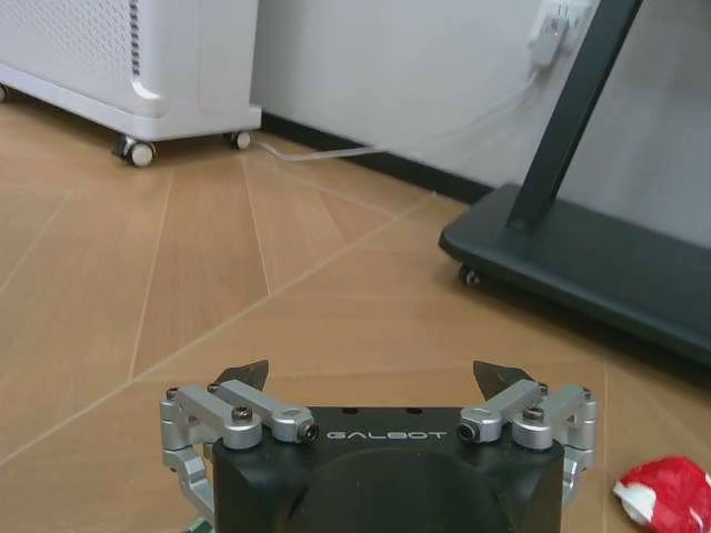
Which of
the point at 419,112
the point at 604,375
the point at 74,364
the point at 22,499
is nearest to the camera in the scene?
the point at 22,499

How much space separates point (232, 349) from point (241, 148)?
0.725 meters

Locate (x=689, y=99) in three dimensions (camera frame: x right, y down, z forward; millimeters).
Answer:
(605, -301, 768)

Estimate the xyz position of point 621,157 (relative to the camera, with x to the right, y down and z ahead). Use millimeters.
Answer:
(534, -219, 847)

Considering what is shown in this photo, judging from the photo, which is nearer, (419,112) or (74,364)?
(74,364)

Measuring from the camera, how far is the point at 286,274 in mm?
600

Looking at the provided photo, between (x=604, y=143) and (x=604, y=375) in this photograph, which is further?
(x=604, y=143)

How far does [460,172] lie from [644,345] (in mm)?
543

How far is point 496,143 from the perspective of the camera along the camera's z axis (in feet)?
3.120

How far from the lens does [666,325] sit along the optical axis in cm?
50.7

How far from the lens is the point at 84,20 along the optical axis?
75.8 centimetres

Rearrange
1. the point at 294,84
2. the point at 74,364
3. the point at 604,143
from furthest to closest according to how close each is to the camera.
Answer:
the point at 294,84, the point at 604,143, the point at 74,364

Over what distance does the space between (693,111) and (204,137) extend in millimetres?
1026

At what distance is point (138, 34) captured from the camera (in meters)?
0.718

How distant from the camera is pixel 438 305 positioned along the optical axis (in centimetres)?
60.6

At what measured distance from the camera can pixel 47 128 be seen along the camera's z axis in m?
0.915

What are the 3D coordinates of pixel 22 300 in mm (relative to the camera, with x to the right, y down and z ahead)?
(-342, 34, 452)

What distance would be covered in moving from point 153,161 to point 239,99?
23.6 cm

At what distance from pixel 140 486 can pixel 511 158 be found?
903mm

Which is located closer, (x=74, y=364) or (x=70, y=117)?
(x=74, y=364)

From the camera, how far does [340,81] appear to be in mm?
1082

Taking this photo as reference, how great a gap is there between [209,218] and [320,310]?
28.3cm

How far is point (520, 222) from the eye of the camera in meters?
0.664
